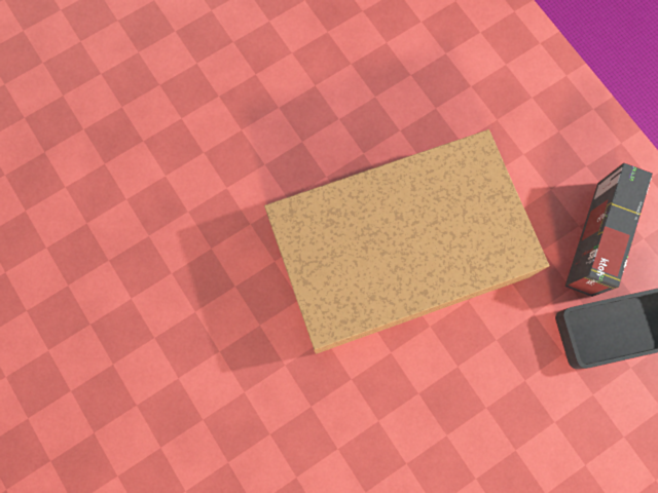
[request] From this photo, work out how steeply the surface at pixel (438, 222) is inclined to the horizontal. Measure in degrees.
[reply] 0 deg
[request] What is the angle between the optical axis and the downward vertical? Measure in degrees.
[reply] 13 deg
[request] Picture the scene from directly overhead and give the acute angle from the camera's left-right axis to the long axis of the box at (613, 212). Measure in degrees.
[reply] 68 deg
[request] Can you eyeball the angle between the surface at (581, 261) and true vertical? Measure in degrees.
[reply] 0 deg
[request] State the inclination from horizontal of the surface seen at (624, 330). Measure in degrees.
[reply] 0 deg
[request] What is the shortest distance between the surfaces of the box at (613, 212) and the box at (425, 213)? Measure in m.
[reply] 0.036 metres
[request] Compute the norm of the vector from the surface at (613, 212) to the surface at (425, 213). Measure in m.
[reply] 0.173 metres
